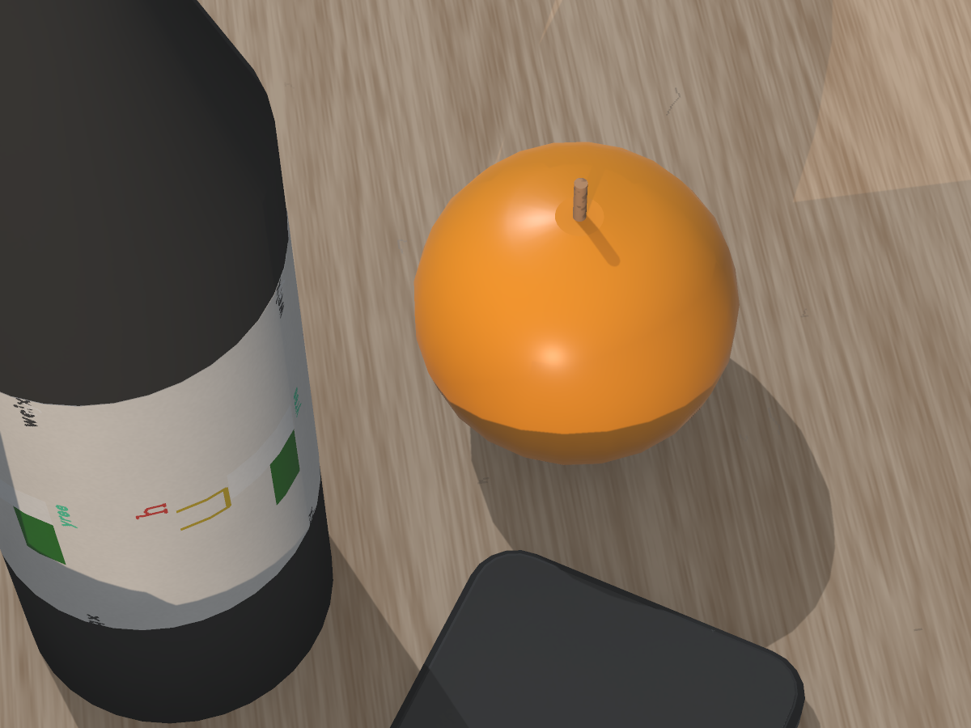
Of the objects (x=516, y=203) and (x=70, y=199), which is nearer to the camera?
(x=70, y=199)

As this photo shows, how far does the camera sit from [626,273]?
0.441 metres

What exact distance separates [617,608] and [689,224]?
0.074 m

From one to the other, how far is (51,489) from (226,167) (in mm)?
71

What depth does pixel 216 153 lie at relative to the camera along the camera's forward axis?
33.8cm

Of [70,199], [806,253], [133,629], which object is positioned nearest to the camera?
[70,199]

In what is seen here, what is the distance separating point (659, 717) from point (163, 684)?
0.092 m

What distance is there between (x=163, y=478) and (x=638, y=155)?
0.132 metres

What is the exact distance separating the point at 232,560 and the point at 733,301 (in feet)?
0.370

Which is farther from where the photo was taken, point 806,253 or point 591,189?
point 806,253

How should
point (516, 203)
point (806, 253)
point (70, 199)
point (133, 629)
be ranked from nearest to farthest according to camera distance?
point (70, 199) < point (133, 629) < point (516, 203) < point (806, 253)

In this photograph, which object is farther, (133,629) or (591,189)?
(591,189)

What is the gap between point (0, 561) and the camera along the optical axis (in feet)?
1.553

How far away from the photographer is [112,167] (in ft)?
1.067

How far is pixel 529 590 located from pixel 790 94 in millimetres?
141

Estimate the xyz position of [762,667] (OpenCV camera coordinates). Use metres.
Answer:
(0.052, 0.057, 0.451)

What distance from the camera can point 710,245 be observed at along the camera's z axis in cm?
45.4

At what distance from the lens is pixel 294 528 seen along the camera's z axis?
42.3 centimetres

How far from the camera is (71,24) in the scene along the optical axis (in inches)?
12.18

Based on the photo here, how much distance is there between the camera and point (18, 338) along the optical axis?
1.126ft

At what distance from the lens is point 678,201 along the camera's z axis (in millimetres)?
454

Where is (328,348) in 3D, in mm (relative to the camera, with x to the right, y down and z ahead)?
(-33, -3, 500)

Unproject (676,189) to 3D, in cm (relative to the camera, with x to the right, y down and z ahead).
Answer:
(3.6, -3.3, 45.8)
